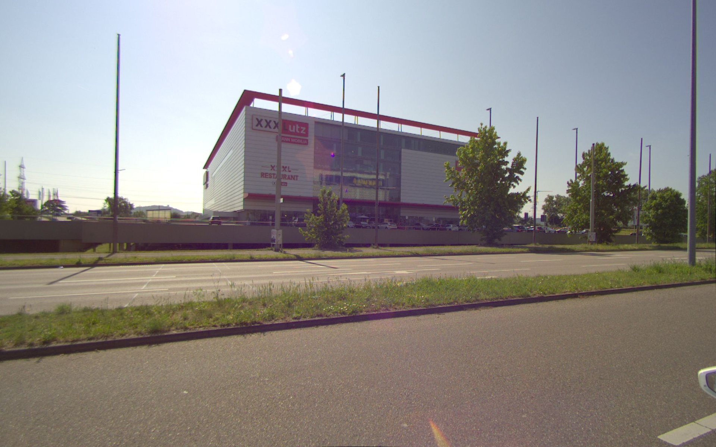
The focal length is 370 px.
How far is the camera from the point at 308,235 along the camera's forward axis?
26.0m

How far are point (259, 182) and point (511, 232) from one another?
55894 mm

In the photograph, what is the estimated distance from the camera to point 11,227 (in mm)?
24843

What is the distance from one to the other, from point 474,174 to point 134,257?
26.7m

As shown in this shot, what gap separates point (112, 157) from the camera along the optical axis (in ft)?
64.6

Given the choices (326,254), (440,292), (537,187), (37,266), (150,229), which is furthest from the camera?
(537,187)

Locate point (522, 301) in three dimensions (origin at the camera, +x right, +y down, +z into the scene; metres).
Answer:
(2.97, 1.33, 6.75)

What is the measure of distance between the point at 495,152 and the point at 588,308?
26484 millimetres

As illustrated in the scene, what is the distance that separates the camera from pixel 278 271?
12.5 m

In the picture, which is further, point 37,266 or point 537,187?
point 537,187

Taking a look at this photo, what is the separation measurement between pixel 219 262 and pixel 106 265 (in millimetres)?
4317

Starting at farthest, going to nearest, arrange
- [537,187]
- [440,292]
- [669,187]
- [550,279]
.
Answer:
[669,187], [537,187], [550,279], [440,292]

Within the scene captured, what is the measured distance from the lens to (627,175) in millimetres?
39067

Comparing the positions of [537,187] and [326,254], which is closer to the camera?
[326,254]

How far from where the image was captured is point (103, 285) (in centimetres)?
925

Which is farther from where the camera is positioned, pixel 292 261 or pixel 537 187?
pixel 537 187

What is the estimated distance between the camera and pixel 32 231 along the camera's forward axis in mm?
25294

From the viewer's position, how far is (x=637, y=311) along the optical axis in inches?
249

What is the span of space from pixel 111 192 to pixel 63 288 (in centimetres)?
1307

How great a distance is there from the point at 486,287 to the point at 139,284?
848cm

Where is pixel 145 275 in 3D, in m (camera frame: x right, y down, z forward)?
(-6.53, 1.45, 11.12)

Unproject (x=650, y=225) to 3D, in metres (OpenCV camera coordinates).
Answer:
(36.17, -0.13, 45.91)

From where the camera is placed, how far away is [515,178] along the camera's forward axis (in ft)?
105
